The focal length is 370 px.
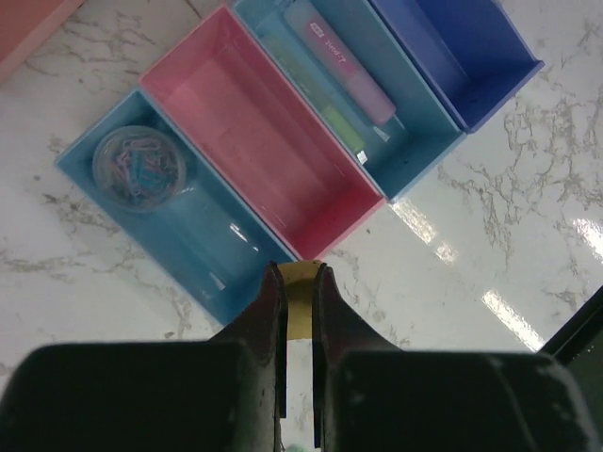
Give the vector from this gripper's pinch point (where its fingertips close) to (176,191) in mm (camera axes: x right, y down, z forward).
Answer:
(-91, -44, 113)

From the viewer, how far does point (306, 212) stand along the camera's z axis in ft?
1.072

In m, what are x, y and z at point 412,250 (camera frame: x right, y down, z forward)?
(0.101, 0.022, 0.353)

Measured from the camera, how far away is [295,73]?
0.292 metres

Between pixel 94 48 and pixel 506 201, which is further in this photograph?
pixel 506 201

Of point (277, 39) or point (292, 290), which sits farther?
point (277, 39)

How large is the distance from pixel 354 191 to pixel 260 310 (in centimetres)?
22.5

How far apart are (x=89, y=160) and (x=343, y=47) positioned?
0.208 m

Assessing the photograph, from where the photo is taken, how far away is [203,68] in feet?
0.965

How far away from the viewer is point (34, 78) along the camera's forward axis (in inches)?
11.08

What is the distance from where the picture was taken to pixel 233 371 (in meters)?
0.036

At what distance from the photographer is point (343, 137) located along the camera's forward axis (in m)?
0.303

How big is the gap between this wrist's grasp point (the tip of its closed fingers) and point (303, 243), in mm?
147

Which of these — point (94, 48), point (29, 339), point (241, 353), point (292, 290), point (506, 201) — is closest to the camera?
point (241, 353)

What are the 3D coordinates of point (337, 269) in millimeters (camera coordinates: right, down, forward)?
(29, 40, 345)

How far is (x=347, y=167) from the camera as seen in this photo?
277mm

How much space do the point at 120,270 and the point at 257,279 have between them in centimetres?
11.8

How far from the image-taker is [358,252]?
13.60 inches

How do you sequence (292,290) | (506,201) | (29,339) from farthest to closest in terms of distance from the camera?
(506,201)
(29,339)
(292,290)

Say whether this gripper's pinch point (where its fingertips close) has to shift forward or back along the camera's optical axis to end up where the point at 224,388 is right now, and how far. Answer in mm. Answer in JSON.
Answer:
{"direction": "back", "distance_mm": 116}

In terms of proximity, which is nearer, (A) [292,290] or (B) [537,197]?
(A) [292,290]

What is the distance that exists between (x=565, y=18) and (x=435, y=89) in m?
0.195

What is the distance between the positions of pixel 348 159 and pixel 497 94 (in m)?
0.125

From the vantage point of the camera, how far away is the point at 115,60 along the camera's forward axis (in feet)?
0.944

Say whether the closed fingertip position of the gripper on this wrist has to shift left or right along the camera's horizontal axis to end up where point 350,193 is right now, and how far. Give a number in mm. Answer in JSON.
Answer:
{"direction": "right", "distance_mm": 38}

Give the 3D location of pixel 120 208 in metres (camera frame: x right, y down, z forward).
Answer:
(-0.129, -0.013, 0.253)

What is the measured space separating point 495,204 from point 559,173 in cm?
7.4
